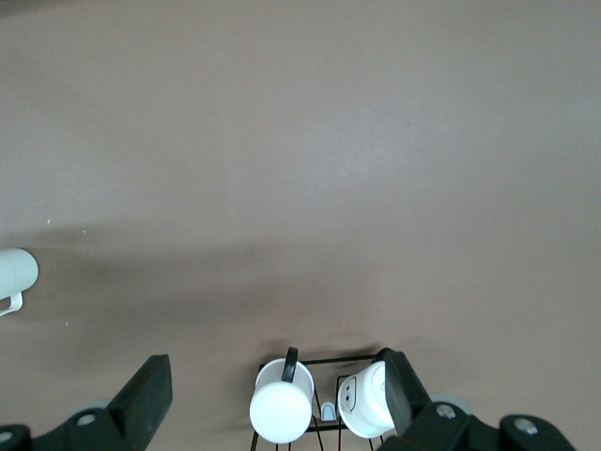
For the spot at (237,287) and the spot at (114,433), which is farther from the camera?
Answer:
spot at (237,287)
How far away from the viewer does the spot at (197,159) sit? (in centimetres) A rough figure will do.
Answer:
61
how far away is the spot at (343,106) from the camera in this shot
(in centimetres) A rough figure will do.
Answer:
60
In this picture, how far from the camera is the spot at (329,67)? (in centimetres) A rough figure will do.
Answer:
60
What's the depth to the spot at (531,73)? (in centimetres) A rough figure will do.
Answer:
59
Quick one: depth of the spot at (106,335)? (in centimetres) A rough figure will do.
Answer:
65
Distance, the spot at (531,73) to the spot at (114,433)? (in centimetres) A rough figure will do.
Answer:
72
